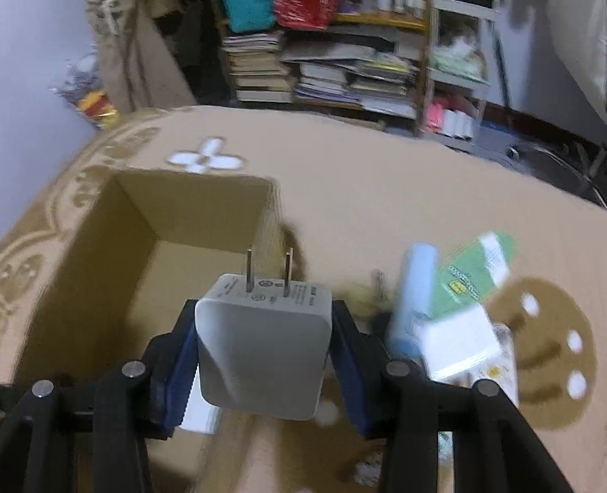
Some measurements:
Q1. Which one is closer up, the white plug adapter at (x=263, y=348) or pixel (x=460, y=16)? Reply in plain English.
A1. The white plug adapter at (x=263, y=348), by the look of it.

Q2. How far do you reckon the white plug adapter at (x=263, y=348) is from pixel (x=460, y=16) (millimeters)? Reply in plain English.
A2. Somewhere around 1142 millimeters.

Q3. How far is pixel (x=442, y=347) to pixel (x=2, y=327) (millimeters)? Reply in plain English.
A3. I'd say 486 millimeters.

